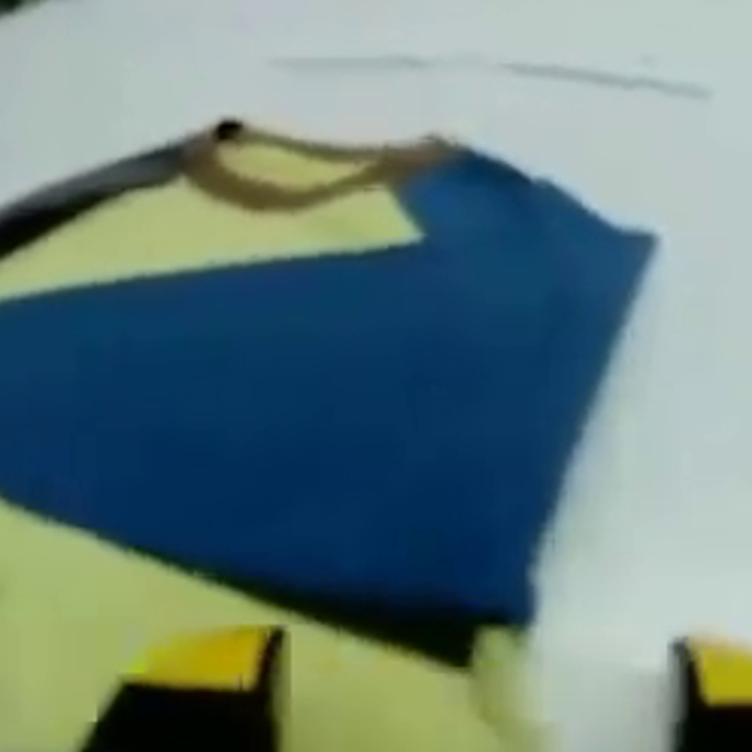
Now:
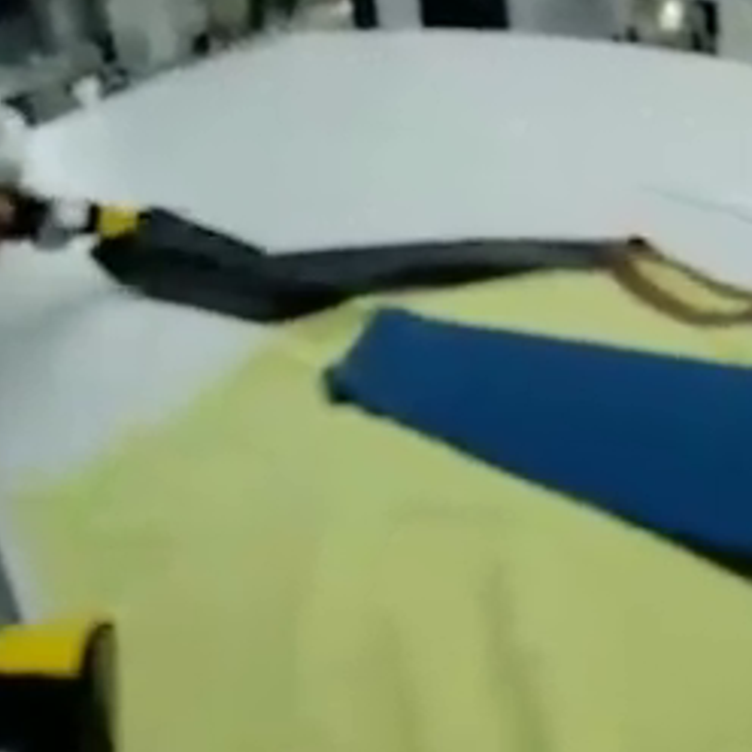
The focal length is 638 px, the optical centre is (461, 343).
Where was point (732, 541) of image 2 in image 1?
[302, 561]
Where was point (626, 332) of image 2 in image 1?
[201, 248]
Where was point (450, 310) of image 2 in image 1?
[0, 286]
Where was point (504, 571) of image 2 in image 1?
[2, 659]
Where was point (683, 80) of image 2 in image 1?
out of view
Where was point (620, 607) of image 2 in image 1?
hidden
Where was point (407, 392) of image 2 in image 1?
out of view
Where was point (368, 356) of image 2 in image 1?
out of view
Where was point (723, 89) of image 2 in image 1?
out of view
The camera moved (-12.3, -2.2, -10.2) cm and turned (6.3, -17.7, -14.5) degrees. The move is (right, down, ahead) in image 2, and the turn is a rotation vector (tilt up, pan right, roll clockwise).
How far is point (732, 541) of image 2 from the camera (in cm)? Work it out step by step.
Same point in image 1: (302, 561)
Lens distortion: too large to triangulate
Estimated depth: about 24.6 cm
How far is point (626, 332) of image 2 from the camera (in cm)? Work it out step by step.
Same point in image 1: (201, 248)
Lens distortion: too large to triangulate
Estimated depth: about 38.3 cm
